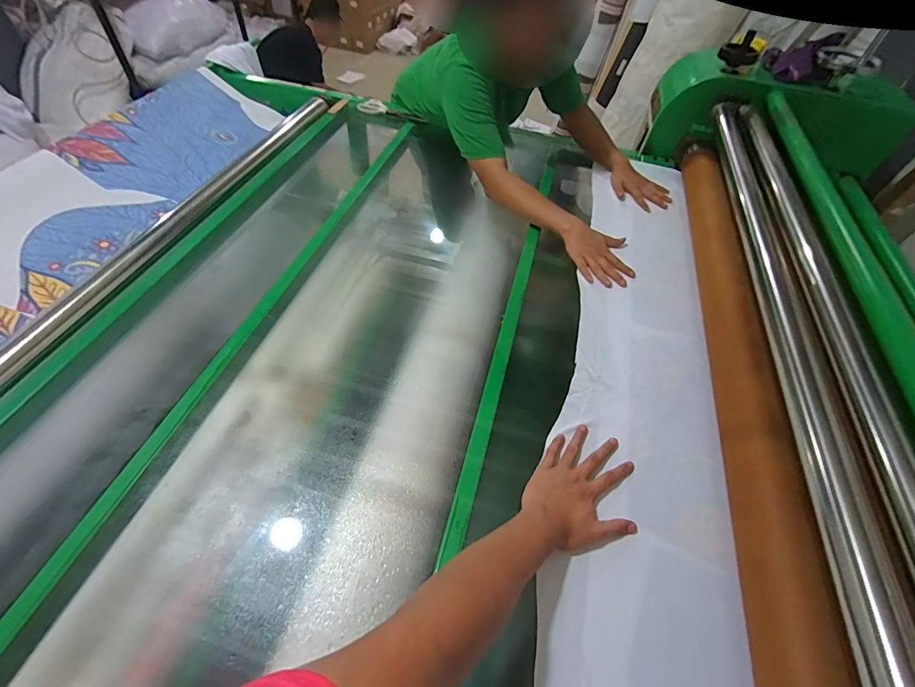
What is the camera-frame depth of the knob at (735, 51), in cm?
106.3
